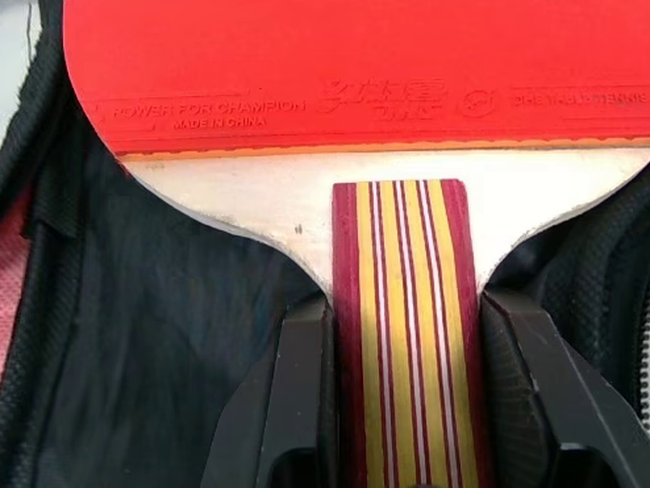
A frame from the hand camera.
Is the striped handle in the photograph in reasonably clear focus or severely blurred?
In reasonably clear focus
Along the viewing direction, how far away is the striped wooden handle seen at (400, 336)?
0.083m
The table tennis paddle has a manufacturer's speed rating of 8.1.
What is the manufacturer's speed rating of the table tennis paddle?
The manufacturer's speed rating of the table tennis paddle is 8.1.
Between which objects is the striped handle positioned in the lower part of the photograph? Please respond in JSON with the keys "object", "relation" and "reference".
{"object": "striped handle", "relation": "between", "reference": "dark gripper fingers"}
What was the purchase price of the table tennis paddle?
The photograph cannot show this.
